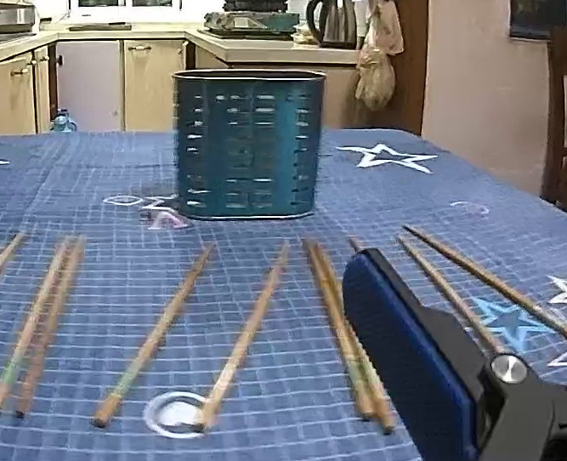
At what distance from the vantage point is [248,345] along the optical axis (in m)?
0.335

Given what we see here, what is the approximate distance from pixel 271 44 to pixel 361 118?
0.445 m

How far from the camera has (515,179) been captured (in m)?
1.832

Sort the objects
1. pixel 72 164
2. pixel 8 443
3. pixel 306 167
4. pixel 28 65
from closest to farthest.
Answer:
pixel 8 443, pixel 306 167, pixel 72 164, pixel 28 65

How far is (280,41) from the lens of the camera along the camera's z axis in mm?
2156

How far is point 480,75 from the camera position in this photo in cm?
161.7

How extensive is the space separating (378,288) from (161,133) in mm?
773

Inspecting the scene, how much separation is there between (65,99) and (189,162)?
9.094 feet

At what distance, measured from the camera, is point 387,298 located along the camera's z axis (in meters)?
0.108

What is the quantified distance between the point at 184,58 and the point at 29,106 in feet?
3.737

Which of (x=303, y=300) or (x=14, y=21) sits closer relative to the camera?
(x=303, y=300)

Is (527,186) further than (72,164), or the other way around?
(527,186)

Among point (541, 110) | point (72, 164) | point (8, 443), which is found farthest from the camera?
point (541, 110)

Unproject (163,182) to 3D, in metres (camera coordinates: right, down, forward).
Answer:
(-0.143, -0.057, 0.612)

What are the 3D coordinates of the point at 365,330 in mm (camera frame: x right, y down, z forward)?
(19, 23, 117)

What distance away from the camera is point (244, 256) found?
0.451 m

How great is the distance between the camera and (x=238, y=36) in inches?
85.85

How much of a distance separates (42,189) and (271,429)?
1.415 feet

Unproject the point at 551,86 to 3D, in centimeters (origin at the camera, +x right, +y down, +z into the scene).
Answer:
(103.5, -45.1, 172.4)

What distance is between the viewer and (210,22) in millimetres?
2503

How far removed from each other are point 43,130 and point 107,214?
2.179 m

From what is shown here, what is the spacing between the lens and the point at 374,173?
2.260 ft

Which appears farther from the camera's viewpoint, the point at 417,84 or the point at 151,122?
the point at 151,122
